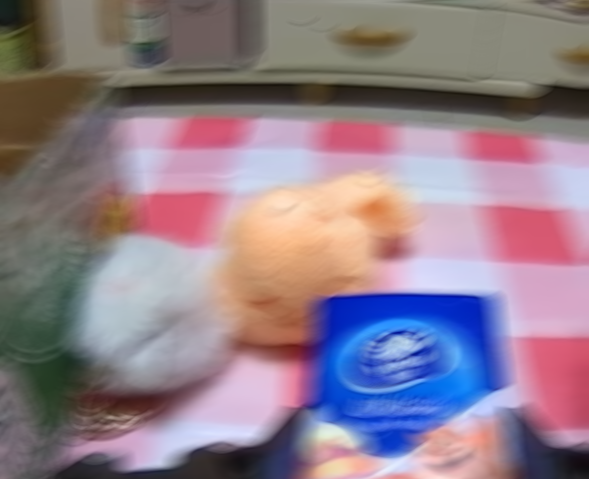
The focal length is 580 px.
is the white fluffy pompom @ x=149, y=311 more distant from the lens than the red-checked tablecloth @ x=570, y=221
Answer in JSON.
{"result": false}
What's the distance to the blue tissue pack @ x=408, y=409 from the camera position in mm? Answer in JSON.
{"result_mm": 122}
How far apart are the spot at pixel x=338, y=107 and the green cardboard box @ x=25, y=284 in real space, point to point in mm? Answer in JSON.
{"result_mm": 1178}
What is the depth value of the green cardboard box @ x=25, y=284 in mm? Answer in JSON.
{"result_mm": 180}
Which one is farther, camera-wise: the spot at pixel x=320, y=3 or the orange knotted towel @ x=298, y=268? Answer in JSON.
{"result": "spot at pixel x=320, y=3"}
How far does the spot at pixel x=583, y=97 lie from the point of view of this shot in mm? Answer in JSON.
{"result_mm": 1388}
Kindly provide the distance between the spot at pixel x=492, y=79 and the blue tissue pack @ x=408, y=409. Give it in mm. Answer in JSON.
{"result_mm": 1232}
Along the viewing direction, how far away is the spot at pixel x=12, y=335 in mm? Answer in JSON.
{"result_mm": 172}
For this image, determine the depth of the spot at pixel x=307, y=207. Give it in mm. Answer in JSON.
{"result_mm": 216}
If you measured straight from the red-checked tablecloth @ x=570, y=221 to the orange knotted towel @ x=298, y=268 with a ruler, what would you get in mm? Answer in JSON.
{"result_mm": 188}
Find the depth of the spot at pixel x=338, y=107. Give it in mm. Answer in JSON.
{"result_mm": 1300}
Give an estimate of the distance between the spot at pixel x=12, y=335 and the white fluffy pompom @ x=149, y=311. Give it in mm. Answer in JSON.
{"result_mm": 51}
